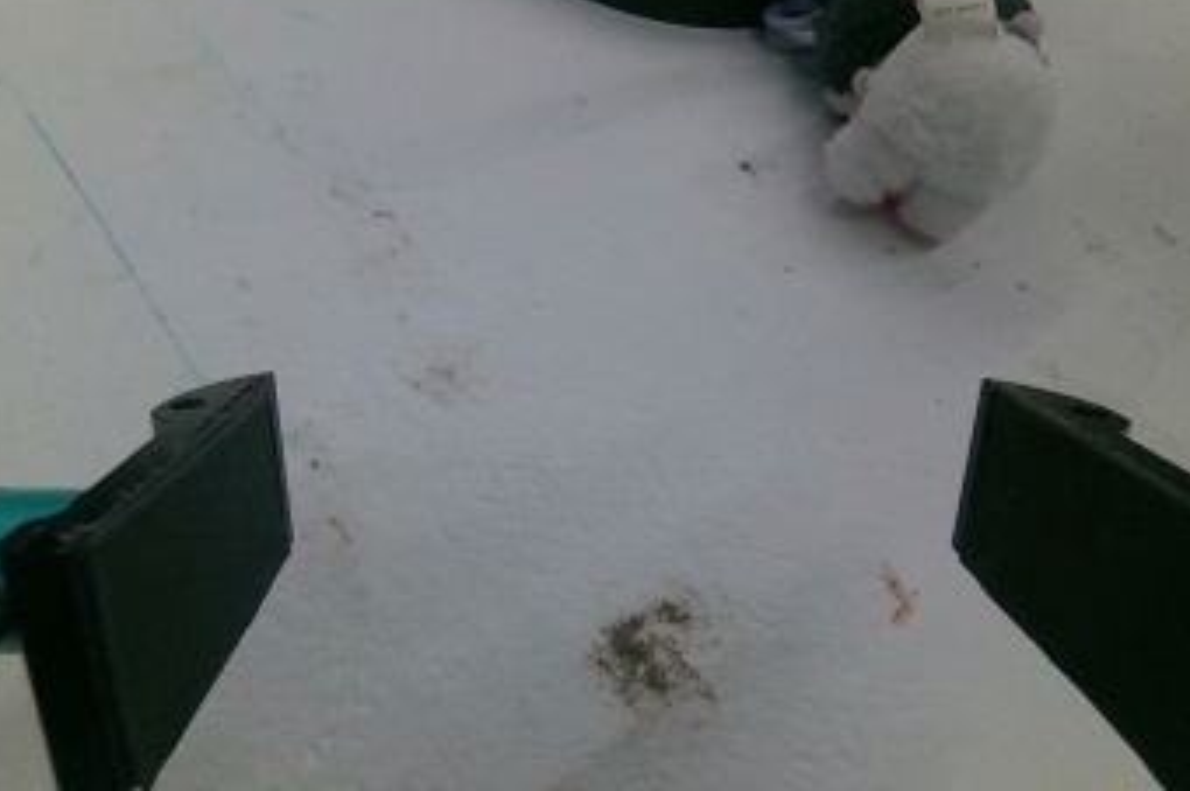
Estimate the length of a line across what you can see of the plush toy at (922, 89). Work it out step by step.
Physical size ≈ 6.8 cm
Edge pixels: (826, 100), (1049, 75)
Size in the image = √((1049 − 826)² + (100 − 75)²) = 224 px
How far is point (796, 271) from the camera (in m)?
0.21
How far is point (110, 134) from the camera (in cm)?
20.5
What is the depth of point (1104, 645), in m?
0.07
